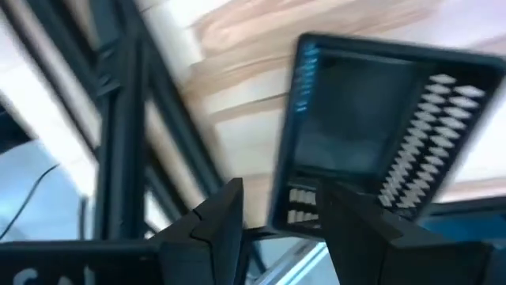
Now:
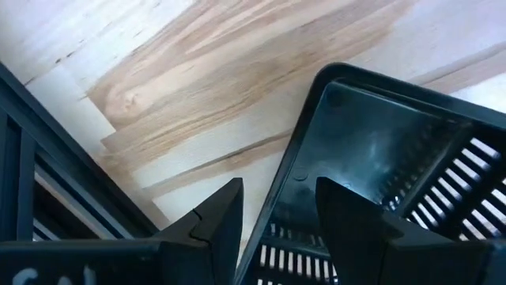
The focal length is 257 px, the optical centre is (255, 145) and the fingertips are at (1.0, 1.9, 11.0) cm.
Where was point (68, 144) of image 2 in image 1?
[166, 66]
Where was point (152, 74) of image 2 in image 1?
[248, 16]
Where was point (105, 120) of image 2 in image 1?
[199, 49]
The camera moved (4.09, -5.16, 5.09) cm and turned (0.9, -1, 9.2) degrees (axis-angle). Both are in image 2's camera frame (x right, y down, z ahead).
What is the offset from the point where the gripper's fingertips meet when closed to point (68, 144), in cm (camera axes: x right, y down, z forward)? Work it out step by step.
In image 1: (166, 66)
Lens distortion: small
Without the rotation = (166, 66) rotated by (-0.9, 1, -9.2) degrees = (160, 86)
Parallax in x = 160 - 68 = 92 px
Pixels from centre = 160 - 255 = -95 px
Depth = (focal length * move right - pixels from centre * move ahead) / parallax = (257 * 4.09 - (-95) * 5.09) / 92 = (1051.13 - (-483.55)) / 92 = 1534.68 / 92 = 16.7 cm
Right of the camera ≈ -12.4 cm
Down from the camera ≈ 0.0 cm
Offset = (right, down, depth) - fingertips = (-12.4, 0.0, 16.7) - (1.0, 1.9, 11.0) = (-13.4, -1.9, 5.7) cm
Would the fingertips close on that exact spot? no
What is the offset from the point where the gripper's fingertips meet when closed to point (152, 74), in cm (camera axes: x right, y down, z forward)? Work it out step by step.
In image 1: (248, 16)
Lens distortion: small
Without the rotation = (248, 16) rotated by (-0.9, 1, -9.2) degrees = (232, 24)
Parallax in x = 232 - 152 = 80 px
Pixels from centre = 232 - 255 = -23 px
Depth = (focal length * move right - pixels from centre * move ahead) / parallax = (257 * 4.09 - (-23) * 5.09) / 80 = (1051.13 - (-117.07)) / 80 = 1168.2 / 80 = 14.6 cm
Right of the camera = (x - centre x) * depth / focal length = (152 - 255) * 14.6 / 257 = -5.9 cm
Down from the camera = (y - centre y) * depth / focal length = (74 - 145) * 14.6 / 257 = -4.0 cm
Offset = (right, down, depth) - fingertips = (-5.9, -4.0, 14.6) - (1.0, 1.9, 11.0) = (-6.9, -5.9, 3.6) cm
Would the fingertips close on that exact spot? no
